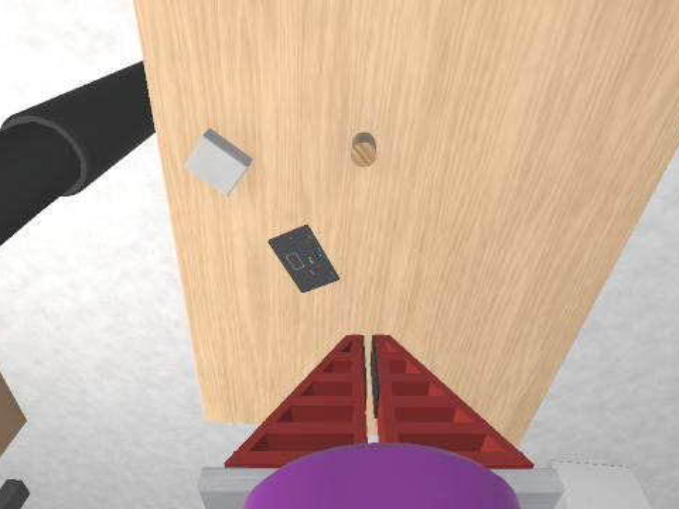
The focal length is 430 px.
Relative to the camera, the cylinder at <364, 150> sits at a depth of 39.8 cm.
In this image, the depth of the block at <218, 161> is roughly 41.6 cm.
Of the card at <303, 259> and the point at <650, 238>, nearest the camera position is the card at <303, 259>.
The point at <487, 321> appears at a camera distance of 55.0 cm.
